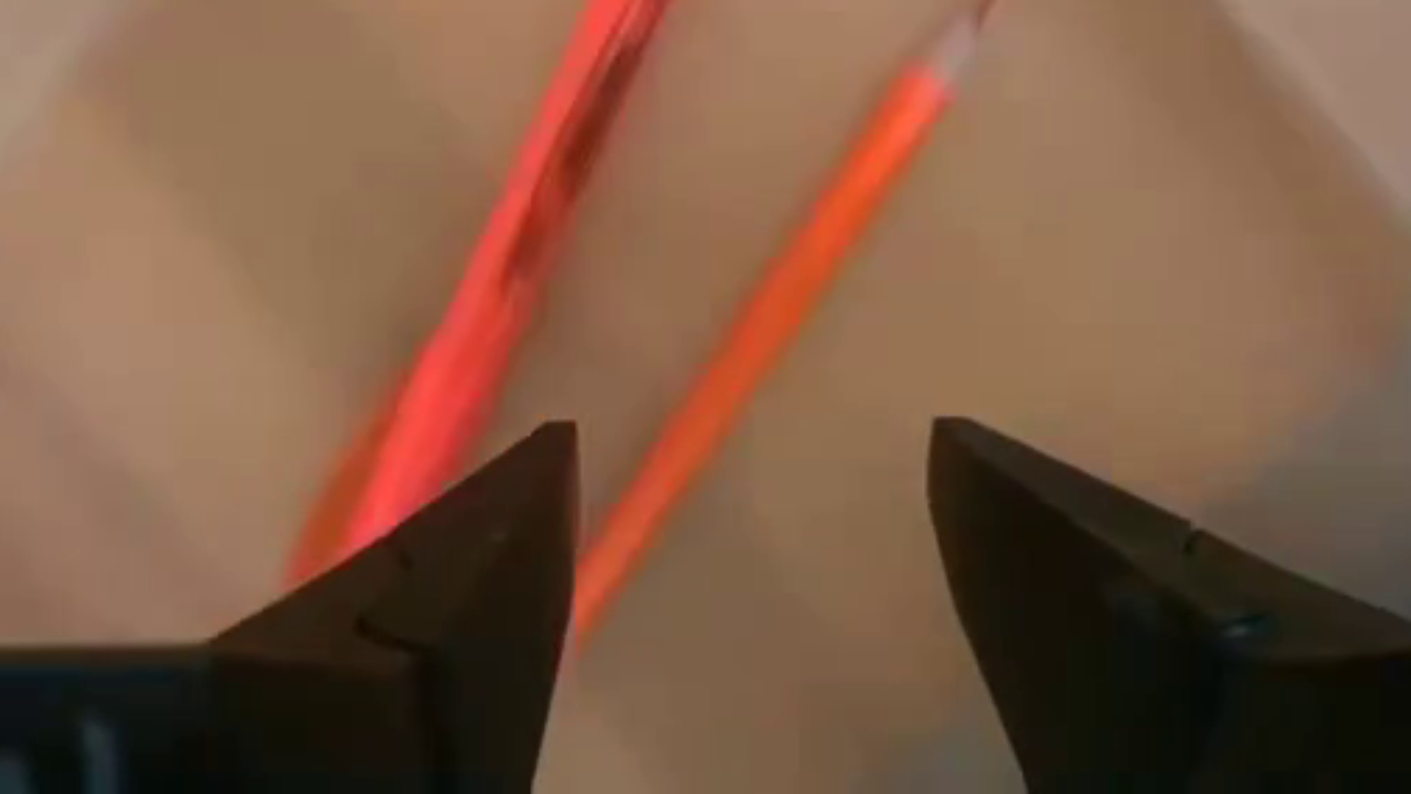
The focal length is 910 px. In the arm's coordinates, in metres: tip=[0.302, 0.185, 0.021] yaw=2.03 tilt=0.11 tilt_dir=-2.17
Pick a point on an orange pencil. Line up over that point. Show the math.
Orange pencil: at (792, 292)
Going straight down, the gripper lands at: (745, 374)
Offset right in the image ≈ 0.007 m
Offset up in the image ≈ 0.013 m
Image right, in the arm's axes = (cos(yaw), sin(yaw)) = (cos(2.03), sin(2.03)) = (-0.443, 0.896)
Image up, in the arm's axes = (-sin(yaw), cos(yaw)) = (-0.896, -0.443)
Move = offset right · image right + offset up · image up = 0.007 · (-0.443, 0.896) + 0.013 · (-0.896, -0.443) = (-0.015, 0.001) m
Target = tip + move = (0.302, 0.185) + (-0.015, 0.001) = (0.287, 0.186) m
Distance to move = √((-0.015)² + 0.001²) = 0.015 m
Lined up to begin with (within 0.02 m)? 0.015 < 0.02, so yes
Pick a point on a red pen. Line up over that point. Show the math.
Red pen: at (554, 152)
Going straight down, the gripper lands at: (745, 374)
Offset right in the image ≈ -0.027 m
Offset up in the image ≈ 0.033 m
Image right, in the arm's axes = (cos(yaw), sin(yaw)) = (cos(2.03), sin(2.03)) = (-0.443, 0.896)
Image up, in the arm's axes = (-sin(yaw), cos(yaw)) = (-0.896, -0.443)
Move = offset right · image right + offset up · image up = -0.027 · (-0.443, 0.896) + 0.033 · (-0.896, -0.443) = (-0.018, -0.039) m
Target = tip + move = (0.302, 0.185) + (-0.018, -0.039) = (0.284, 0.146) m
Distance to move = √((-0.018)² + (-0.039)²) = 0.043 m
Lined up to begin with (within 0.02 m)? 0.043 ≥ 0.02, so no
